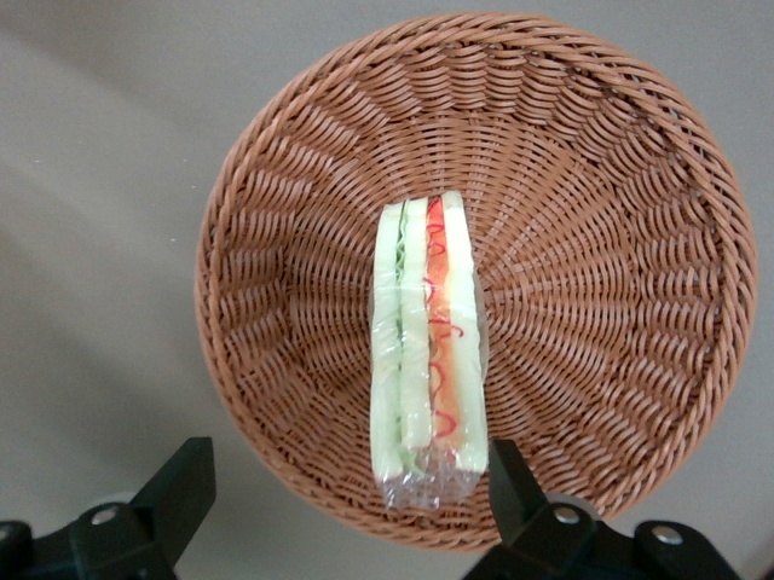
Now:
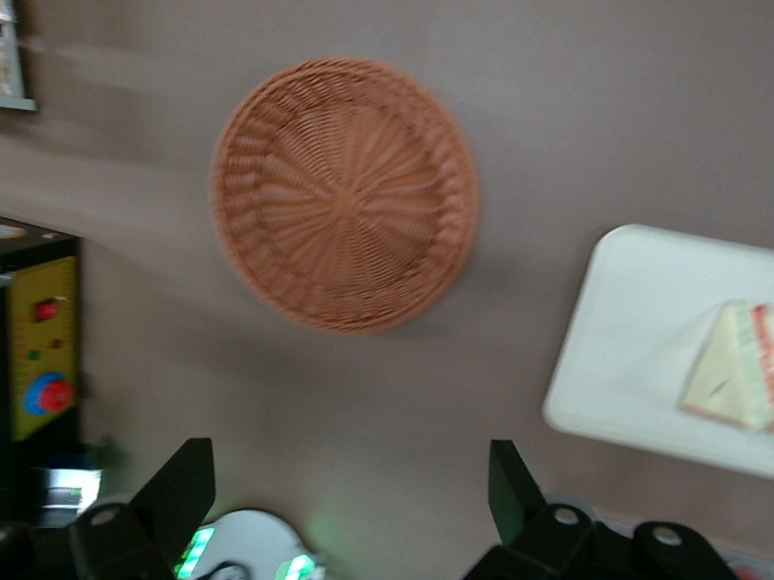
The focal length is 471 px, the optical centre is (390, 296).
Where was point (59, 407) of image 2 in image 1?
out of view
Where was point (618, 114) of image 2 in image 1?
out of view
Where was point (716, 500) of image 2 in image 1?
out of view
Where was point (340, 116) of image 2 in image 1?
[508, 146]
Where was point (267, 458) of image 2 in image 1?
out of view
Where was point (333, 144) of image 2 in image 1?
[473, 188]
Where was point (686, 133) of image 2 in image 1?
out of view
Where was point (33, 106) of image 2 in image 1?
out of view
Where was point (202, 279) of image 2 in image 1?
[134, 321]
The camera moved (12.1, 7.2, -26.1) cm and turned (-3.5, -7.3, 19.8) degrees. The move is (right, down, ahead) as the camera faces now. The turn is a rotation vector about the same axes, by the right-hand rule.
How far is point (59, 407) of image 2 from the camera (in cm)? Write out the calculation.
Same point in image 1: out of view, so can't triangulate
Depth ≈ 64.7 cm
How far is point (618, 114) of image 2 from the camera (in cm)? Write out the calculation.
Same point in image 1: out of view, so can't triangulate
Depth ≈ 48.8 cm
